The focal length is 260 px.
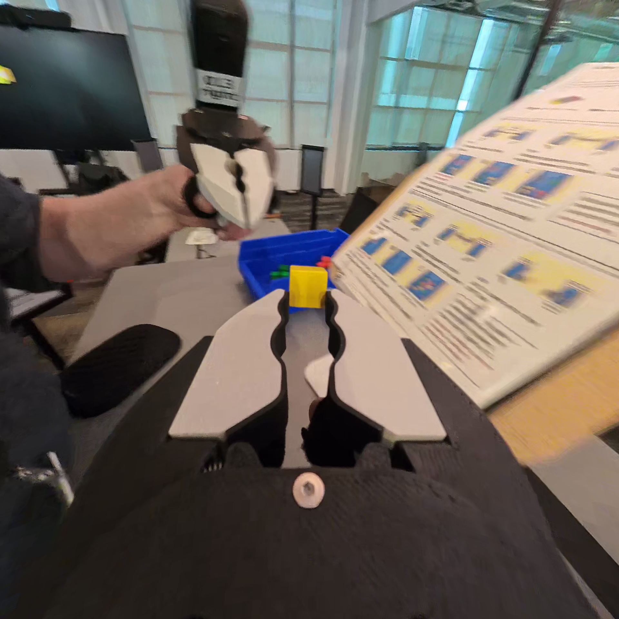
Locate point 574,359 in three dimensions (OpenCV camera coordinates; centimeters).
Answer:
(18.9, 3.6, 18.6)

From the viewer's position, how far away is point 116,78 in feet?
8.48

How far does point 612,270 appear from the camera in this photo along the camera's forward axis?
0.630 ft

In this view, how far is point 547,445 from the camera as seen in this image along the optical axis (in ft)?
0.58

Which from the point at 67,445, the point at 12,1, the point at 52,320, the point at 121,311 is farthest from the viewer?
the point at 12,1

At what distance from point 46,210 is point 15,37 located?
371.4 cm

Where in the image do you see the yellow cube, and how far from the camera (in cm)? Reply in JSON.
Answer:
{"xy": [307, 289], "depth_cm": 13.7}

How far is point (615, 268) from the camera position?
0.630 feet

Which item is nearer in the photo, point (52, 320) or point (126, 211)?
point (126, 211)

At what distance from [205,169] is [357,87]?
547.5cm

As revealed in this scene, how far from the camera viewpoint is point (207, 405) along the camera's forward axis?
6.9 centimetres

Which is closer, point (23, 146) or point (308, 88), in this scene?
point (23, 146)

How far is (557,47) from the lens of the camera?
3.59 metres

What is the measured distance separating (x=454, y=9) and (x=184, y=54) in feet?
13.34

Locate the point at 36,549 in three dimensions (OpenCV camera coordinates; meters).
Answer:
(-0.238, 0.209, 0.227)

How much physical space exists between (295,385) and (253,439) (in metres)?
0.37

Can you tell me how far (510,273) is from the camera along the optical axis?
23.7 centimetres

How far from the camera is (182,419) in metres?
0.07
